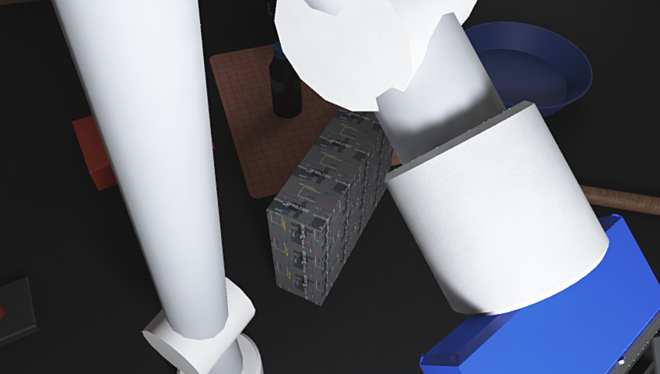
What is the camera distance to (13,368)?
1.931 feet

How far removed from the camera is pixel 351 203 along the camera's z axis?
23.37 inches

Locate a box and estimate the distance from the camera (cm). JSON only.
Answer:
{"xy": [328, 203], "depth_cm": 53.8}

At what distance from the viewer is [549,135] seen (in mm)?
216

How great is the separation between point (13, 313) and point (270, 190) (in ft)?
1.157

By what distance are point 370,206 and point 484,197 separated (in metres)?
0.502

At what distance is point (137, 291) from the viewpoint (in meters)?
0.652

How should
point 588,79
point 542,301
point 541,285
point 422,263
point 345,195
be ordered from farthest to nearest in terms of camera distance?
point 588,79
point 422,263
point 345,195
point 542,301
point 541,285

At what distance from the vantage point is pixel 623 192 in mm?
730

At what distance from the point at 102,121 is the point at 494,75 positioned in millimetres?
823

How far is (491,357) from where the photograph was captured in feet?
0.657

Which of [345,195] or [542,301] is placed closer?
[542,301]

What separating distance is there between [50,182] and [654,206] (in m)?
0.864

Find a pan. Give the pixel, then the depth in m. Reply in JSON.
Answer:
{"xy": [531, 65], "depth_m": 0.947}

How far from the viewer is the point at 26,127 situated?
83.7cm

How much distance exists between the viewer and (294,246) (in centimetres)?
56.2

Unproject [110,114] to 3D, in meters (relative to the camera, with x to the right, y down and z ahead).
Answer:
(-0.092, -0.030, 0.217)

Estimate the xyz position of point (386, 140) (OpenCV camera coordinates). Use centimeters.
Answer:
(7.0, -5.8, 64.5)

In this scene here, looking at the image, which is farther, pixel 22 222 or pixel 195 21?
pixel 22 222
